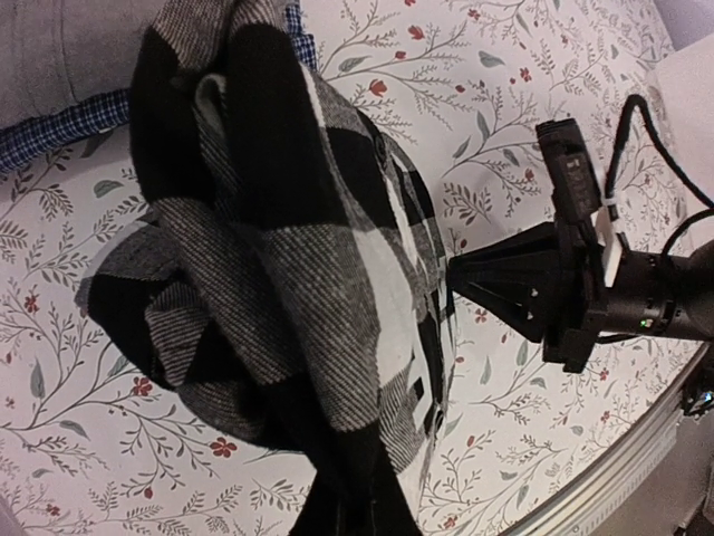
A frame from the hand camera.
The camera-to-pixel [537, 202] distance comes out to 0.33 m.
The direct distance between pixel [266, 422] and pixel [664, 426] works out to 0.68 m.
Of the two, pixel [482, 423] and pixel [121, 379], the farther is pixel [482, 423].
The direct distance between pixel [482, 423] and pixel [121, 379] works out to 0.31 m.
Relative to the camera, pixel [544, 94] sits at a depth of 0.34 m.
